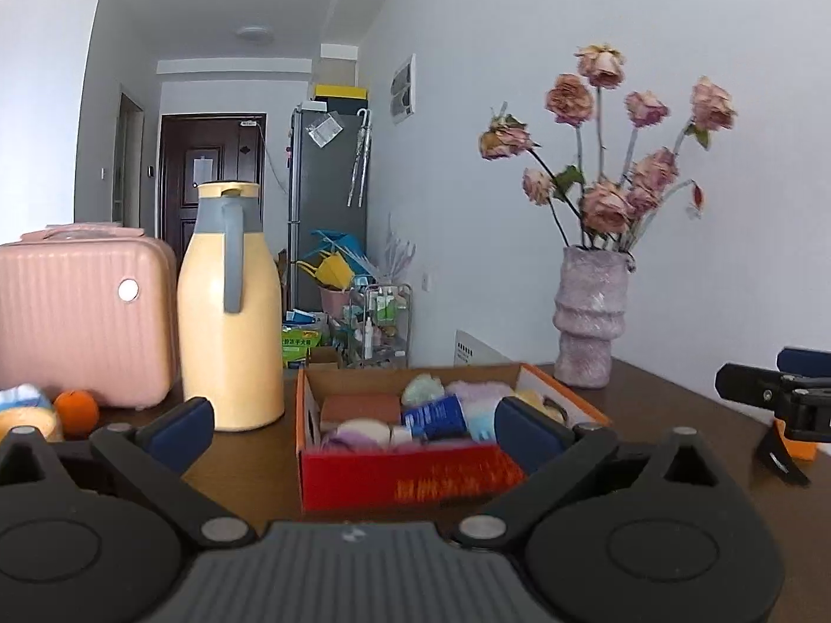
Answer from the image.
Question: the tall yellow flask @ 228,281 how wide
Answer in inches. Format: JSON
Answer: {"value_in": 5.2}

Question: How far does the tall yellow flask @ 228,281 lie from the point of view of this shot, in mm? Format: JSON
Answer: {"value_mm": 477}

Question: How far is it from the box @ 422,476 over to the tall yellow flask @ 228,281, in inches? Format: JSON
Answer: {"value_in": 11.3}

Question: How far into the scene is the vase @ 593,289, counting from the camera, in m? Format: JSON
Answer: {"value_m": 0.658}

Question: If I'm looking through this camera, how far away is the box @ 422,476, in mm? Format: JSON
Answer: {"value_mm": 381}

